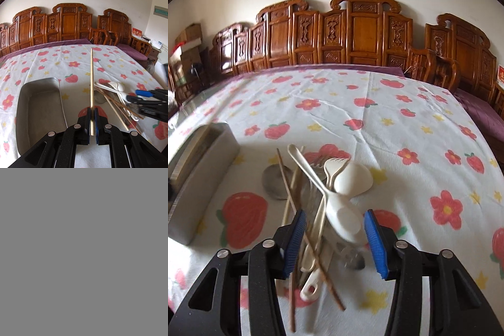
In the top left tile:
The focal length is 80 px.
What's the depth to the tablecloth at (72, 60)?

423 millimeters

What's the depth to the point at (24, 111)?

181 millimeters

What's the depth to the point at (47, 93)?

254 millimeters

What's the depth to the point at (106, 128)?

69 millimeters

What's the depth to the point at (87, 83)?

306 millimeters

What's the depth to the point at (117, 56)?

524 millimeters

Give me the depth of the point at (88, 35).

1157 millimeters

